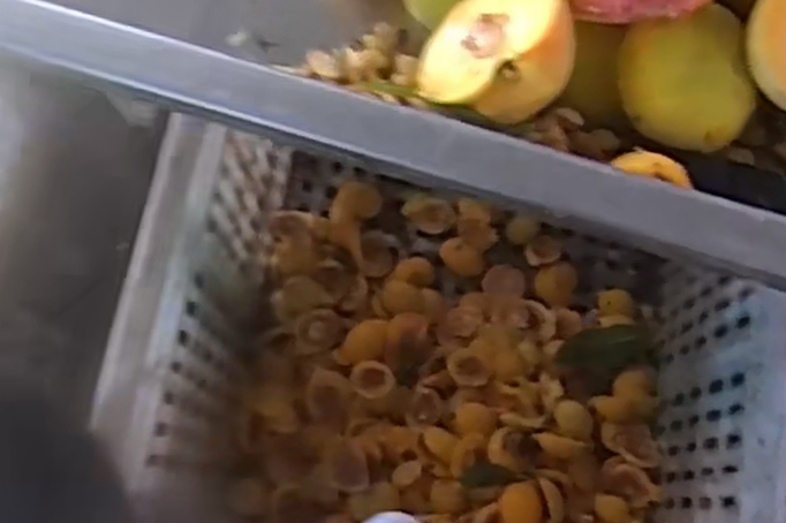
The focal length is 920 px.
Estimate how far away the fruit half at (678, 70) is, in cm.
34.7
